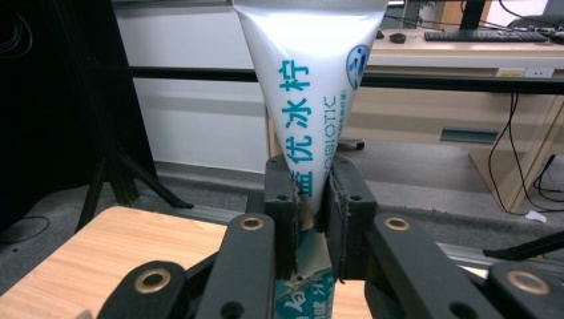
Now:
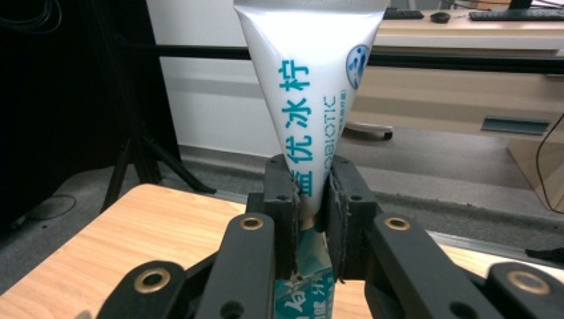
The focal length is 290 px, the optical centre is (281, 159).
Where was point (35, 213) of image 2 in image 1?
[5, 236]
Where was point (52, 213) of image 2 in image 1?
[24, 235]
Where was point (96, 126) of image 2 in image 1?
[70, 146]
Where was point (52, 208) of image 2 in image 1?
[24, 230]
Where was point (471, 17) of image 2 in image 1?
[425, 38]
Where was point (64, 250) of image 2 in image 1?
[34, 274]
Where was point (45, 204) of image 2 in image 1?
[16, 226]
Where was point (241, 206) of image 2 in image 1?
[206, 225]
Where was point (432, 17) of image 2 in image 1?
[391, 38]
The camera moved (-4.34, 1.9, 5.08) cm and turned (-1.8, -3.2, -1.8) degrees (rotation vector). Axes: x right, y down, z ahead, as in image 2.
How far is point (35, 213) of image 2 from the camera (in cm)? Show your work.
Same point in image 1: (5, 236)
Lens distortion: small
Without the rotation = (5, 236) rotated by (1.8, 3.2, 1.8) degrees = (34, 215)
Shift in y = 215 − 213 = 2 px, too small to triangulate
Depth ≈ 137.8 cm
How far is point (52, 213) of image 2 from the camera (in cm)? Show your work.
Same point in image 1: (24, 235)
Lens distortion: small
Without the rotation = (24, 235) rotated by (1.8, 3.2, 1.8) degrees = (51, 215)
Shift in y = 215 − 213 = 2 px, too small to triangulate
Depth ≈ 137.4 cm
